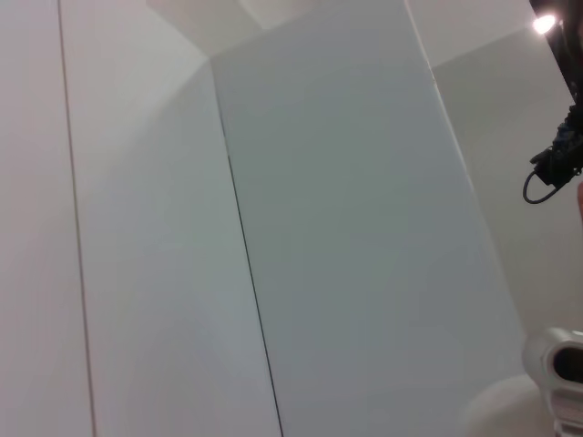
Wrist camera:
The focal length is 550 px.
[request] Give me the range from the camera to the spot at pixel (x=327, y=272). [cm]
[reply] 86.9cm
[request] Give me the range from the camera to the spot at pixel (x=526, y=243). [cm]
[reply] 162.9cm
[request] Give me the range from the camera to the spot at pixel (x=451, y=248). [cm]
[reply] 80.5cm
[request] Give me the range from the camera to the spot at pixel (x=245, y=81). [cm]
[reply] 99.1cm
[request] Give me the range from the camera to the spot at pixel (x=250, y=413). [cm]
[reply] 79.3cm
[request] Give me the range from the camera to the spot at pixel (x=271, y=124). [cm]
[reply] 95.6cm
